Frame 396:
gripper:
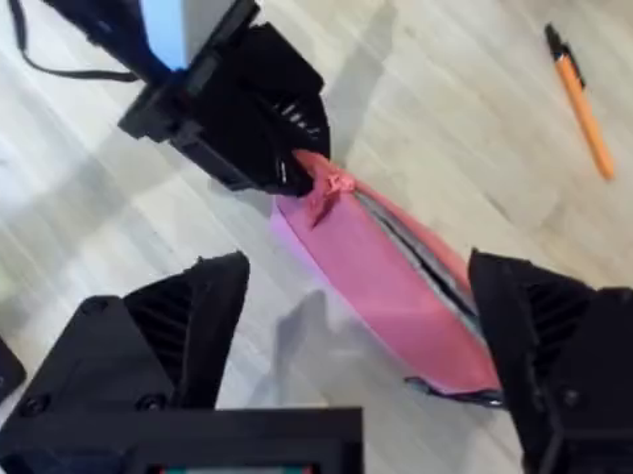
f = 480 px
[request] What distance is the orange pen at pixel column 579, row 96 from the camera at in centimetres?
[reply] 39.6 cm
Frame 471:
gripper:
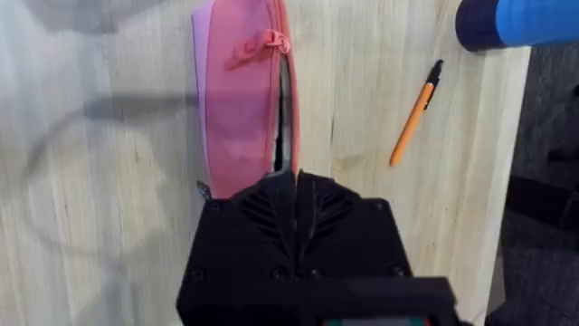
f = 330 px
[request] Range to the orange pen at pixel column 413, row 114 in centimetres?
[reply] 42.0 cm
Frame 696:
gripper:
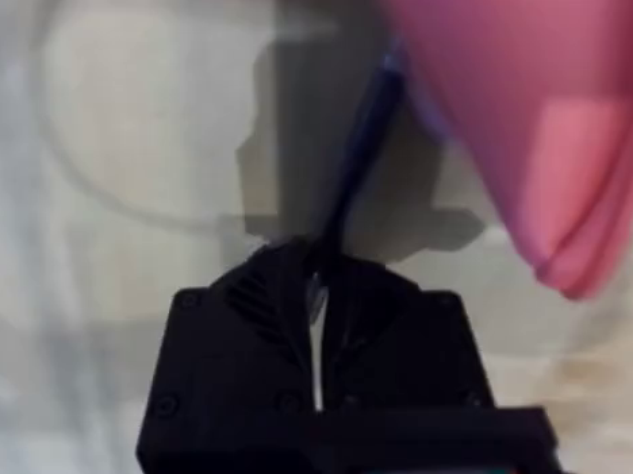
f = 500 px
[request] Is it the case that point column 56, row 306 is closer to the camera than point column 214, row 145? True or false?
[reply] False
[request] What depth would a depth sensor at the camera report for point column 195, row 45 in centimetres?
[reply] 15.9 cm
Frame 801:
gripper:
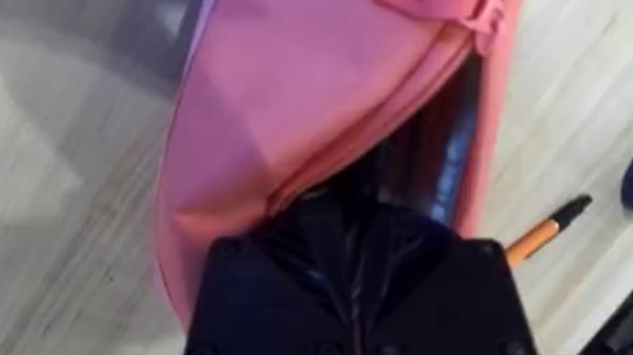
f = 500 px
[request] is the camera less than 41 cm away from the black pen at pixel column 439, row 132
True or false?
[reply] True
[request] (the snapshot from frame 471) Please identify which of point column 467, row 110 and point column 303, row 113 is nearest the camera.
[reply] Point column 303, row 113
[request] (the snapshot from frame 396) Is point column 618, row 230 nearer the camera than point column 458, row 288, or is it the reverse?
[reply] Point column 458, row 288
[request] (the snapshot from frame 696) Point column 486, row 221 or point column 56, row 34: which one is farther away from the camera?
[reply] Point column 486, row 221
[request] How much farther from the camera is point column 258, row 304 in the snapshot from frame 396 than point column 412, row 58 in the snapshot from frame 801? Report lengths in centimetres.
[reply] 24.1 cm
